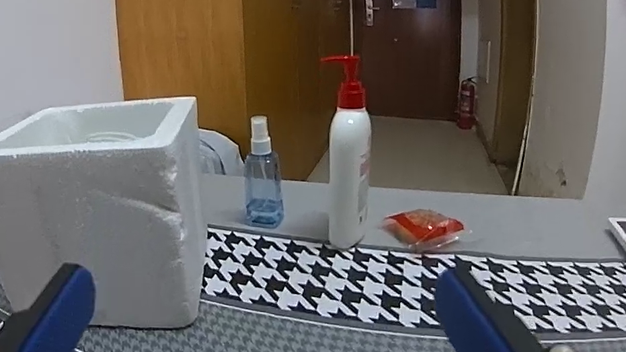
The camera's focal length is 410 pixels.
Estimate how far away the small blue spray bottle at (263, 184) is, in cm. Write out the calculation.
Real size ≈ 13.3 cm
Opposite edges: (261, 115), (265, 226)
Size in pixels = √((265 - 261)² + (226 - 115)²) = 111 px
Distance = focal length · real size / size in pixels = 410 · 13.3 / 111 = 49.1 cm
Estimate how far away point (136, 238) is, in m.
0.29
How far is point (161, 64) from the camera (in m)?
1.64
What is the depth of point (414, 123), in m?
3.62
